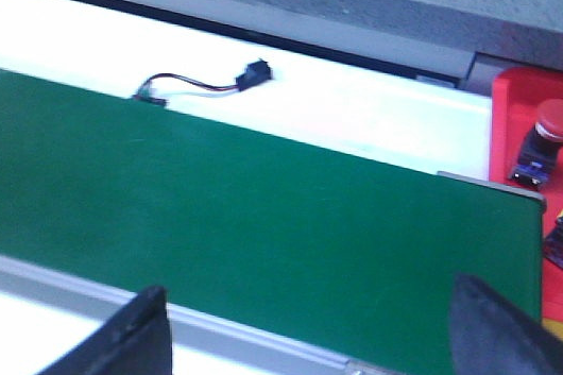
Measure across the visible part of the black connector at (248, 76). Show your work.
True span ≈ 3.7 cm
Edges: (236, 81), (270, 68)
Span in the image = √((270 − 236)² + (81 − 68)²) = 36 px
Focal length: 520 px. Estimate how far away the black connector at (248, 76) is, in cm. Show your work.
Distance = focal length × true span / span in the image = 520 × 3.7 / 36 = 53.4 cm
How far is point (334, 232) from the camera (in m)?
0.349
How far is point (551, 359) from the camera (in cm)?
7.9
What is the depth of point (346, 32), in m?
0.528
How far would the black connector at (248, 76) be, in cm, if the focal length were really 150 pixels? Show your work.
Distance = focal length × true span / span in the image = 150 × 3.7 / 36 = 15.4 cm
